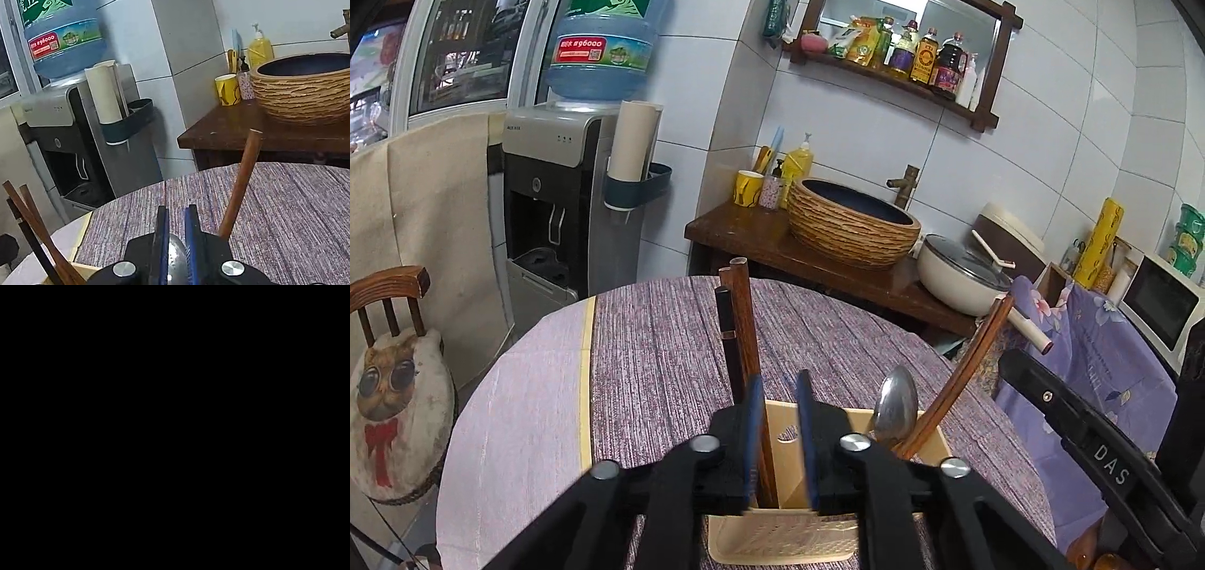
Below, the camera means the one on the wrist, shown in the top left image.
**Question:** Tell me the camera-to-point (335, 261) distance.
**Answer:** 304 mm

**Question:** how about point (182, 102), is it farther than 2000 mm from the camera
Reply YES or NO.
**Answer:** NO

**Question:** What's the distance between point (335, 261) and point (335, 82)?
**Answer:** 448 mm

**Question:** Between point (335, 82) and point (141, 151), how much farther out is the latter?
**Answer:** 398 mm

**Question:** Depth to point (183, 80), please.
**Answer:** 916 mm

